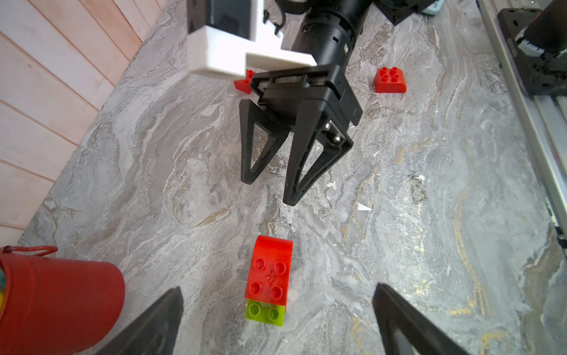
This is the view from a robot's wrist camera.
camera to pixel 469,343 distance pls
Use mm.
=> Depth: 202 millimetres.
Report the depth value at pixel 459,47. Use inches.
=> Depth: 14.3 inches.
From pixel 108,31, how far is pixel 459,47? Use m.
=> 0.663 metres or so.
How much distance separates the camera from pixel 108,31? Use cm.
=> 38.7 centimetres, roughly.
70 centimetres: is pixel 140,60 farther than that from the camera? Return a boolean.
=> false
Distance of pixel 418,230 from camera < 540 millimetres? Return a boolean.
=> true
